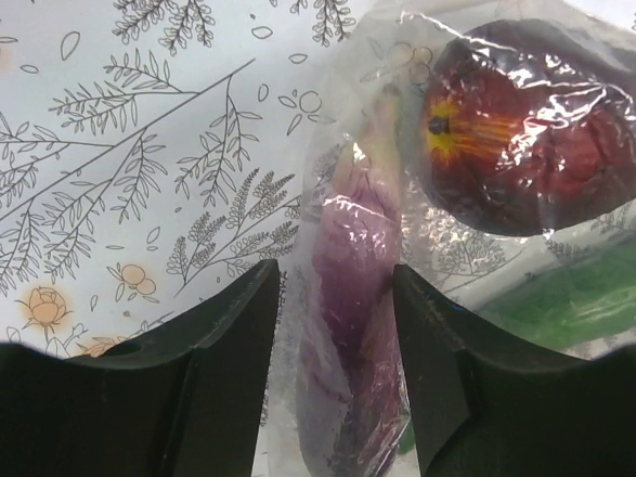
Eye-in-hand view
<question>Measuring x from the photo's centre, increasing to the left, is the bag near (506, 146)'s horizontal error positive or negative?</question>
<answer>negative</answer>
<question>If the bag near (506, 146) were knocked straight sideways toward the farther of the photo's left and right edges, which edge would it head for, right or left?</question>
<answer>left</answer>
